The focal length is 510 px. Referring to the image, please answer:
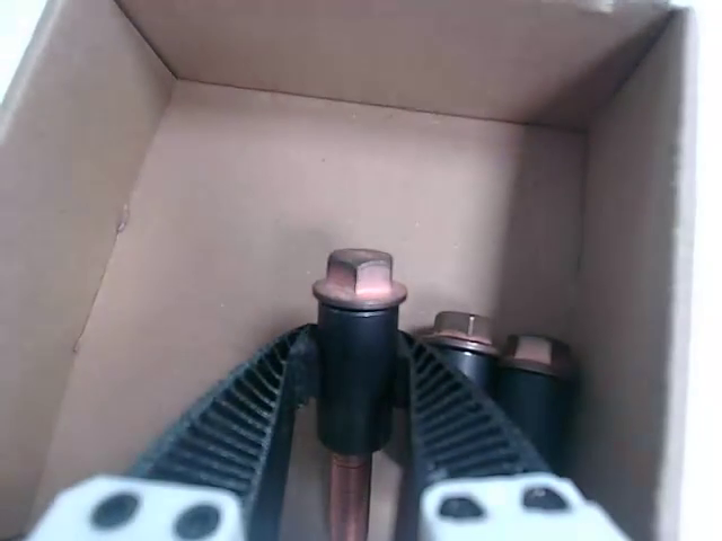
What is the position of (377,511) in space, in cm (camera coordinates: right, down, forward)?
(0.2, 6.5, 13.7)

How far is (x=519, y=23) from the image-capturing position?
4.84 inches

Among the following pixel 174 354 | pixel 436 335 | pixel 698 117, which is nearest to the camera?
pixel 698 117

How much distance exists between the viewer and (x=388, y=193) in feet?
0.533

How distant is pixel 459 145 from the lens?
16.4 cm

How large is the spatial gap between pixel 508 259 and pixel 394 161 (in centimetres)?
4.8

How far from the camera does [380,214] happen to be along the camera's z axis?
161 millimetres

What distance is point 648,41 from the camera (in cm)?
12.2

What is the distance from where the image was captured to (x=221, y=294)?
0.159 meters

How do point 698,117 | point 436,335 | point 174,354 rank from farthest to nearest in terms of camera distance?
1. point 174,354
2. point 436,335
3. point 698,117

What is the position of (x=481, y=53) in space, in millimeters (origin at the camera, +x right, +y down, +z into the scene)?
(29, -58, 135)

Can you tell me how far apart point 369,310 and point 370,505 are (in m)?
0.058

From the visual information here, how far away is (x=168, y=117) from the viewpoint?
177mm

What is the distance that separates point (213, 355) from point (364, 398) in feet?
0.184

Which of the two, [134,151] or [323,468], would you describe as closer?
[323,468]

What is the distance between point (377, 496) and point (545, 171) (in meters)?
0.108

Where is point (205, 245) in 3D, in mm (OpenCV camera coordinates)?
(-53, -8, 164)

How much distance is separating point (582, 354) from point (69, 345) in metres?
0.147

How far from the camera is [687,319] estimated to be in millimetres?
95

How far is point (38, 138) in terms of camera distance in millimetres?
129

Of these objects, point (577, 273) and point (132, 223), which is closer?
point (577, 273)

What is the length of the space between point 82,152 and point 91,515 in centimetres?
10.8

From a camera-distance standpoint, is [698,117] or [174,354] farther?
[174,354]
